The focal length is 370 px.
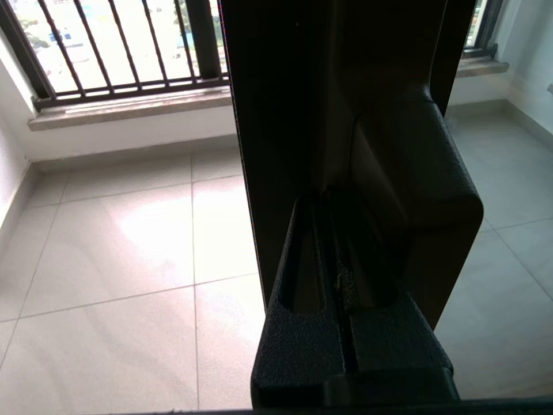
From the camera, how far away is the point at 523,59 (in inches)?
78.18

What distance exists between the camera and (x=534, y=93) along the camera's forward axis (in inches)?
77.21

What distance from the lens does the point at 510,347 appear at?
1.14m

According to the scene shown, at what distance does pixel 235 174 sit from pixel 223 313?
0.70 meters

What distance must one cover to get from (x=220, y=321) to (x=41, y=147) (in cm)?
127.3

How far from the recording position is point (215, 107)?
1.81 meters

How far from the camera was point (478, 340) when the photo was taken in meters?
1.17

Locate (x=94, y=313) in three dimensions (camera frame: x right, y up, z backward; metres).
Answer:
(-0.624, -0.364, -1.296)

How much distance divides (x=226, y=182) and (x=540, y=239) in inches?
53.70

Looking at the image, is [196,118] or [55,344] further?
[196,118]

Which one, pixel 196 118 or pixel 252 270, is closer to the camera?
pixel 252 270

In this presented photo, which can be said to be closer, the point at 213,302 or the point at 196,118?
the point at 213,302

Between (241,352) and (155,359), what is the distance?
26.8cm

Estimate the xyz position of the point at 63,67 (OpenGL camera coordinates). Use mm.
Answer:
(-999, 659, -1775)

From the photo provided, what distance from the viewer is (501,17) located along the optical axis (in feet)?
6.48

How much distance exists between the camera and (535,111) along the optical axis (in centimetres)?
196.7

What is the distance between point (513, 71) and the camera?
6.752 feet

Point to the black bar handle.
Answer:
[416,173]
